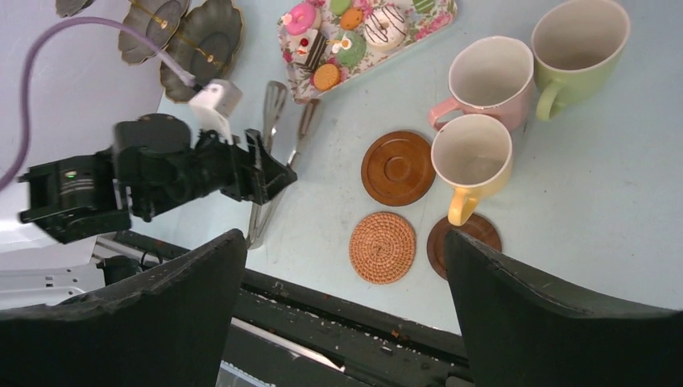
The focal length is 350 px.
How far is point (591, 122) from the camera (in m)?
0.402
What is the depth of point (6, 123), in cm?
64.8
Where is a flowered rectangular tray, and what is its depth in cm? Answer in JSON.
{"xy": [425, 23], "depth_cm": 53.0}
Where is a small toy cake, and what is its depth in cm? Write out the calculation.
Position in the image: (349, 46)
Edges: (339, 63), (358, 34)
Size in the image = √((358 - 339)² + (63 - 34)²) = 35 px
True size ≈ 5.5 cm
Distance = focal length · true size / size in the image = 350 · 5.5 / 35 = 55.0 cm
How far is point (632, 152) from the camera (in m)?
0.378
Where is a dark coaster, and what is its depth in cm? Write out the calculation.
Position in the image: (397, 169)
Edges: (390, 133), (404, 204)
Size in the image = √((404 - 390)² + (204 - 133)²) = 72 px
True size ≈ 10.8 cm
Distance = focal length · true size / size in the image = 350 · 10.8 / 72 = 52.5 cm
